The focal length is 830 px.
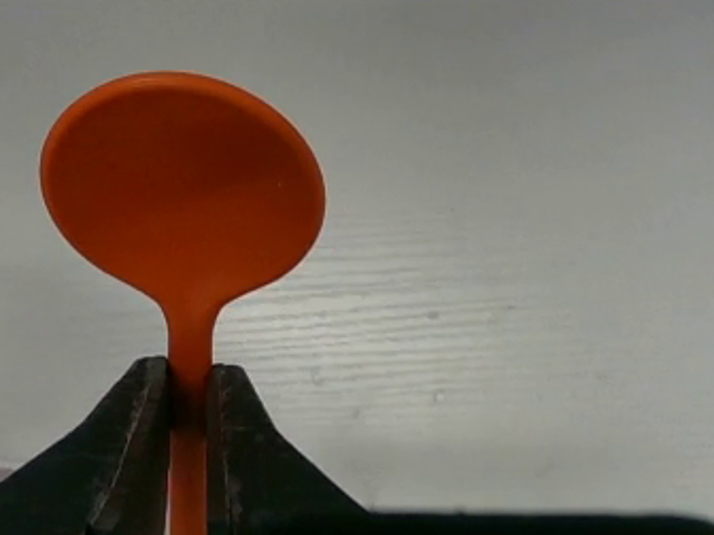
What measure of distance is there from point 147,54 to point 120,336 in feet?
0.401

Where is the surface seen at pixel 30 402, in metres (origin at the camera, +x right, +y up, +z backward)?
(-0.130, -0.054, -0.316)

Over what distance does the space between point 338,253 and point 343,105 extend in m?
0.061

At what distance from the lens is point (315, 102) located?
1.098 ft

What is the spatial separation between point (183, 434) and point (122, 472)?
44 millimetres

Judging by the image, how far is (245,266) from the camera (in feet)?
0.430

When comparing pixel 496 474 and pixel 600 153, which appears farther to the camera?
pixel 600 153

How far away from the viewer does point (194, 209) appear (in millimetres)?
124

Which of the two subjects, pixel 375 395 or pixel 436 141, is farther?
pixel 436 141

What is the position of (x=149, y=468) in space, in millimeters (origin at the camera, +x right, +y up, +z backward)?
(-30, -29, -116)

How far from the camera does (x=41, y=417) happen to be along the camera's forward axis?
12.39 inches

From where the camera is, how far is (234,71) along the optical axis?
0.342 meters

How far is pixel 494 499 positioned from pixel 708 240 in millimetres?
116

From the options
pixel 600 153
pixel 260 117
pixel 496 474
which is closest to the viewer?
pixel 260 117

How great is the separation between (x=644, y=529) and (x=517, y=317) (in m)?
0.275

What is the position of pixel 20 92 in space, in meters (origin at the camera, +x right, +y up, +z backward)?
(-0.148, 0.078, -0.350)

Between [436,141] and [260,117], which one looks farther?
[436,141]

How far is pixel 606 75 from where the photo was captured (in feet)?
1.069

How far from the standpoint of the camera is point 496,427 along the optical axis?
0.981ft

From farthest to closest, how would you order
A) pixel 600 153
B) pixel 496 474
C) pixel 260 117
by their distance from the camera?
1. pixel 600 153
2. pixel 496 474
3. pixel 260 117

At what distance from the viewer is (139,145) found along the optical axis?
4.69 inches

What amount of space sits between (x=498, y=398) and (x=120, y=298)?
148mm

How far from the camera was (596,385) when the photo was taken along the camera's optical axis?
30.0 cm
